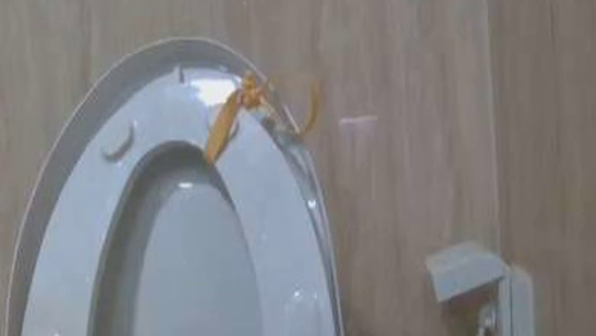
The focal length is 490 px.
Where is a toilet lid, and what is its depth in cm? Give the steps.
Position in the image: (173, 271)
Opposite edges: (9, 321), (333, 278)
Size in the image = sqrt((333 - 9)**2 + (321 - 278)**2) = 327 px
Actual size ~ 37.9 cm
Depth = focal length * actual size / size in the image = 490 * 37.9 / 327 = 56.8 cm
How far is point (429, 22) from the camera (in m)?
0.88
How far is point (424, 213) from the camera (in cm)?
88.7
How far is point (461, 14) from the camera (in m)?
0.88
